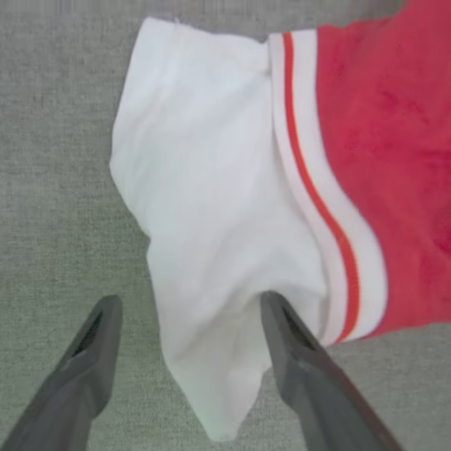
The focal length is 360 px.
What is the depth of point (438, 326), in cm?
15.4
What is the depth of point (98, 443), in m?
0.16
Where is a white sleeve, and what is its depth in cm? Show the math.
Position in the image: (203, 217)
Edge pixels: (149, 239), (295, 203)
Apparent size = √((295 − 149)² + (239 − 203)²) = 150 px
Physical size ≈ 5.7 cm
Depth = focal length × physical size ÷ apparent size = 360 × 5.7 ÷ 150 = 13.7 cm
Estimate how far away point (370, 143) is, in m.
0.14
